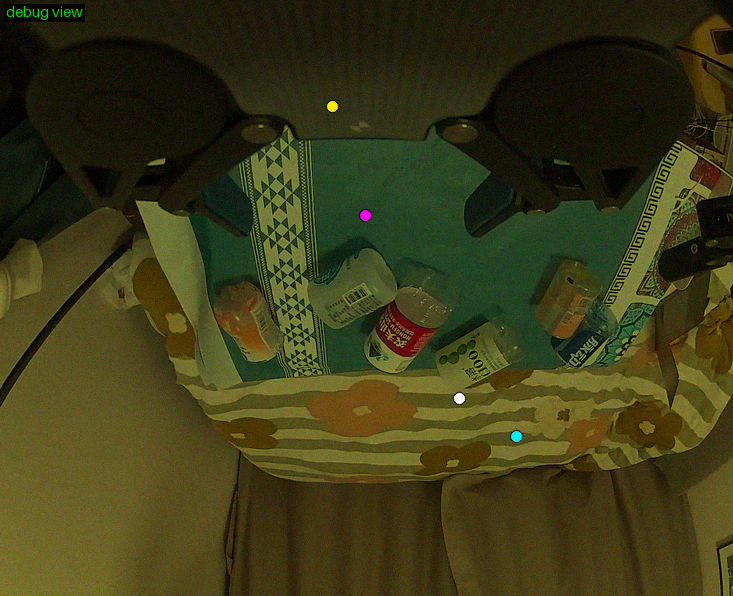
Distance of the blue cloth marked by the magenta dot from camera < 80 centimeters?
Yes.
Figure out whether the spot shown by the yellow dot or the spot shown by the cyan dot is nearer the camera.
The spot shown by the yellow dot.
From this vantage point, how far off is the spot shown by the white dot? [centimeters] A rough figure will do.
87 centimeters.
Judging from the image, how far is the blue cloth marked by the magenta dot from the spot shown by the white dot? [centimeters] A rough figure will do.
68 centimeters.
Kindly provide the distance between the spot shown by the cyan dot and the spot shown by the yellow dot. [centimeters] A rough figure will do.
122 centimeters.
